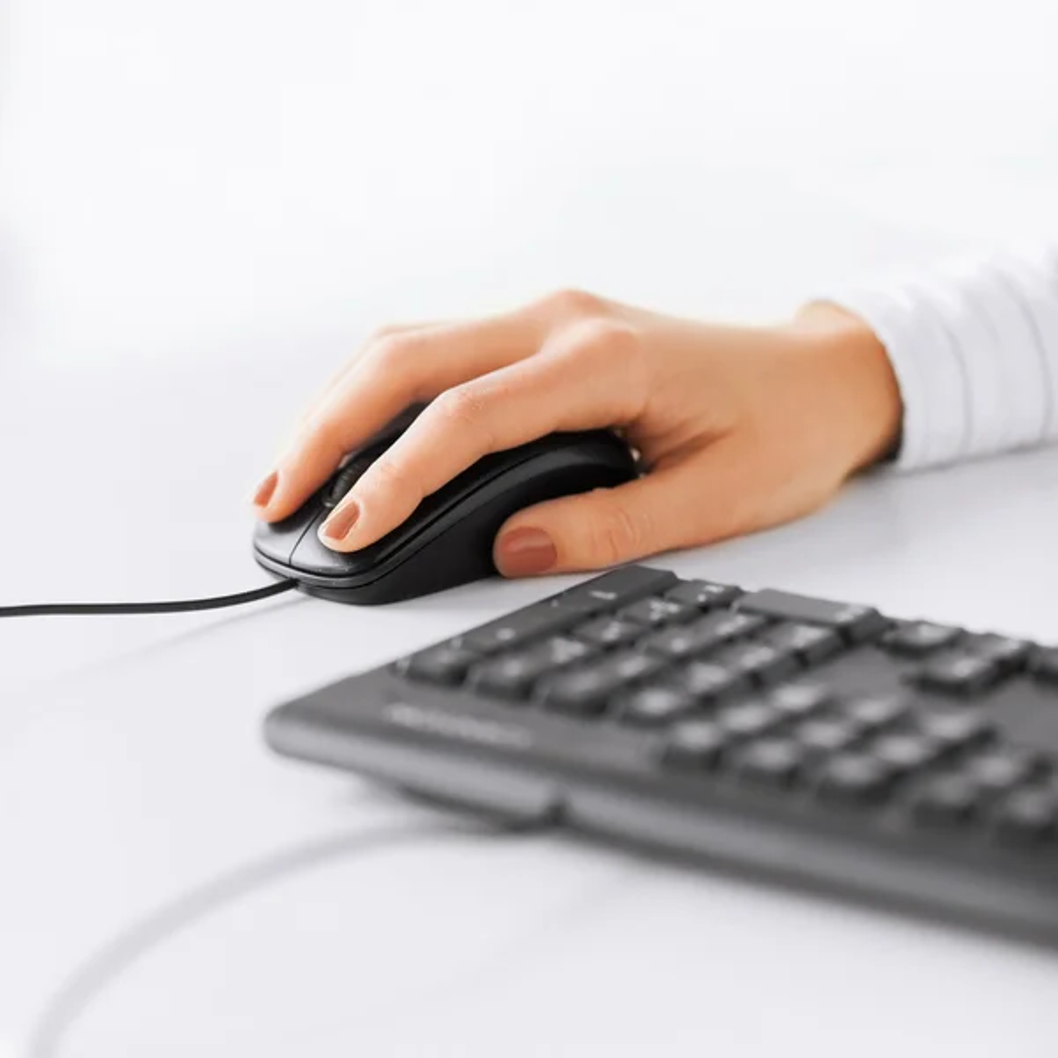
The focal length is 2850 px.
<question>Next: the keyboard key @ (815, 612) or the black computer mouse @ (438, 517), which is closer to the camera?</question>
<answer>The keyboard key.</answer>
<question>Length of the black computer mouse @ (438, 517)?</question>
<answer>Roughly 4.1 inches.</answer>
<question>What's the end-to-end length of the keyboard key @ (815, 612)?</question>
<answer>Roughly 1.4 inches.</answer>
